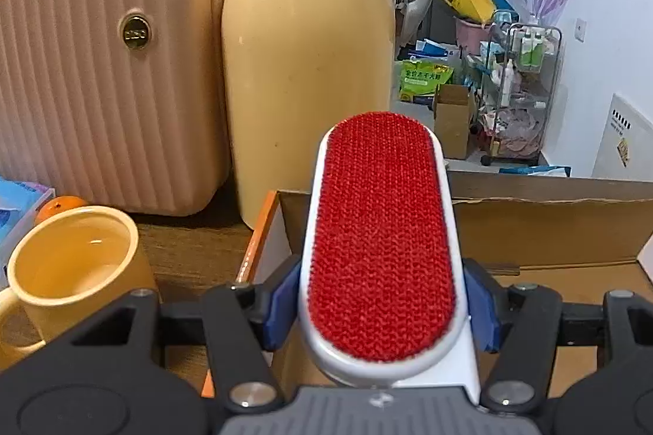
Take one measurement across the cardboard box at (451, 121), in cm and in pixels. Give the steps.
Physical size ~ 16.9 cm
Edge pixels: (434, 119), (469, 123)
Apparent size = sqrt((469 - 434)**2 + (123 - 119)**2) = 35 px
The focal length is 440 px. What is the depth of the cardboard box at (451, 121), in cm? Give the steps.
Distance from the camera = focal length * physical size / apparent size = 440 * 16.9 / 35 = 212.5 cm
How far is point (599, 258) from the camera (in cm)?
34.4
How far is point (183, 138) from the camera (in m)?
0.324
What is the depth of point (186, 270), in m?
0.324
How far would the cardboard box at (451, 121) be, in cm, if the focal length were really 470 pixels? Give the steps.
Distance from the camera = focal length * physical size / apparent size = 470 * 16.9 / 35 = 226.9 cm
